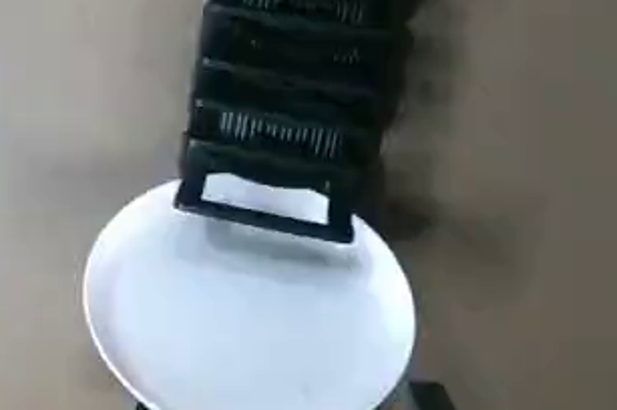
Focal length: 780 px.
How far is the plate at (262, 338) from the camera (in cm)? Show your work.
Physical span: about 17.8 cm
Opposite edges: (85, 291), (411, 355)
Apparent span = sqrt((411 - 85)^2 + (355 - 291)^2) = 332 px
Distance = focal length * physical span / apparent span = 780 * 17.8 / 332 = 41.8 cm
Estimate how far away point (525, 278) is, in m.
0.515
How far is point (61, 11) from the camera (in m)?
0.510
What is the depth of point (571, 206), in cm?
50.3
